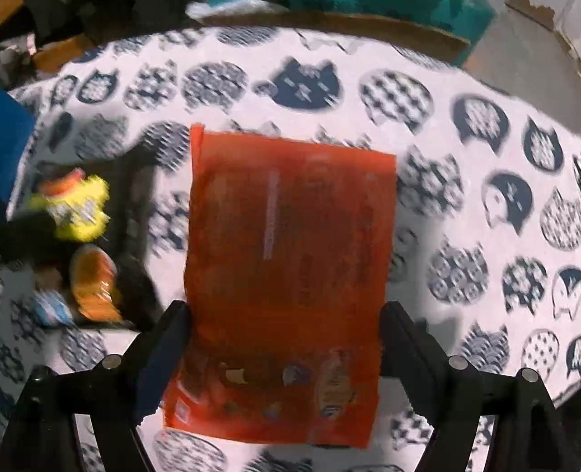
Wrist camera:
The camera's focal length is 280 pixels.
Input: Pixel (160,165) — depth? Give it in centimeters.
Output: 14.2 centimeters
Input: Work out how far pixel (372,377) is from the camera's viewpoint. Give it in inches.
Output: 4.2 inches
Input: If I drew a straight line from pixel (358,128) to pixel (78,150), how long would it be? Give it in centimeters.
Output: 17.8 centimeters
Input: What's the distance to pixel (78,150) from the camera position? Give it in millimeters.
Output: 141 millimeters
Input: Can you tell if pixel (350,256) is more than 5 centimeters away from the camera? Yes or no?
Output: Yes
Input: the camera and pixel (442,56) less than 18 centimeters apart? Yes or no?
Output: No
